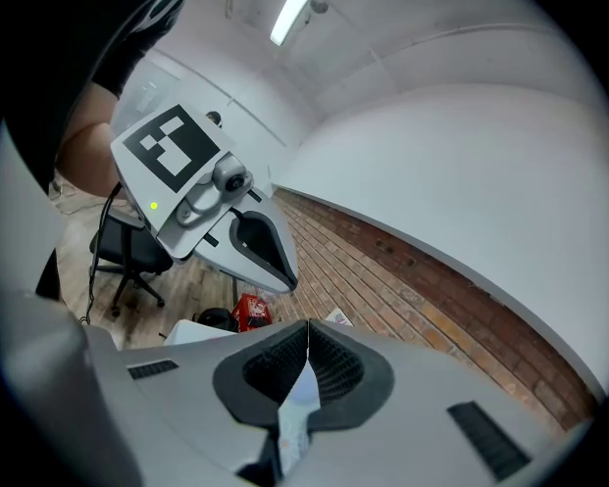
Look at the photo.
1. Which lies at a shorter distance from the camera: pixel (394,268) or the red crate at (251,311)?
Pixel (394,268), by the look of it.
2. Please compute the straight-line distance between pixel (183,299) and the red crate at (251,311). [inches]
About 32.6 in.
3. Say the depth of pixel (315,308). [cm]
83.7 cm from the camera.
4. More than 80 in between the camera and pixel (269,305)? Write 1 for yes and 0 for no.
0
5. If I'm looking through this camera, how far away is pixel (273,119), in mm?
It's about 2215 mm away.
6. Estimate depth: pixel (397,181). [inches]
Somewhere near 26.4 in.
